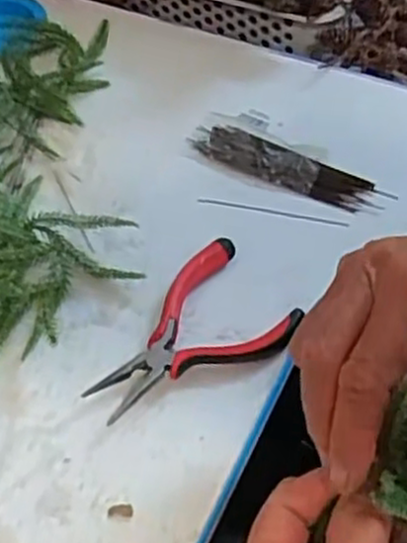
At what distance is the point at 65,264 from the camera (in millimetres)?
465

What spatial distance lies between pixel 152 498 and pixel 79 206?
0.678 ft

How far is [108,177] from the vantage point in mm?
522

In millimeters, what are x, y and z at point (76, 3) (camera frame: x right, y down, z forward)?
(-112, -237, 645)

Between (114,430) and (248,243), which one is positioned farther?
(248,243)

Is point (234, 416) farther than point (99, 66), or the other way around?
point (99, 66)

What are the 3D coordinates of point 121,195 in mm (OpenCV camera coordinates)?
(-57, -53, 512)

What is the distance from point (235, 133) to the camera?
52.9 cm

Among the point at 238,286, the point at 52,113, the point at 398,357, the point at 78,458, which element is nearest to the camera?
the point at 398,357

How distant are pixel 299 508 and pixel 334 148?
0.27 metres

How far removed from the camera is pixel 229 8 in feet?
2.08

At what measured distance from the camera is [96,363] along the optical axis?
0.44 m

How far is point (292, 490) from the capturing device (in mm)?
336

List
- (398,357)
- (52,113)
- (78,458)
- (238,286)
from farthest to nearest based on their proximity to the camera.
(52,113) → (238,286) → (78,458) → (398,357)

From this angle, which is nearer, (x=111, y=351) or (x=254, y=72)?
(x=111, y=351)

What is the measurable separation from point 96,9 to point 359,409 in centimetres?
47.6

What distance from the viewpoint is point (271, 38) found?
64.0 cm

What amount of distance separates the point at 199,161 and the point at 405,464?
269 mm

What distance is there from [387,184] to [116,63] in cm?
23.7

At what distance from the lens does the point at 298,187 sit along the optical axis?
50.6cm

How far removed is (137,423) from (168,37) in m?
0.34

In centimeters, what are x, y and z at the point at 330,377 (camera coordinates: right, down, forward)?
(5.0, 4.1, 30.0)

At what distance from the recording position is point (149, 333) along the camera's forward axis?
1.471 ft
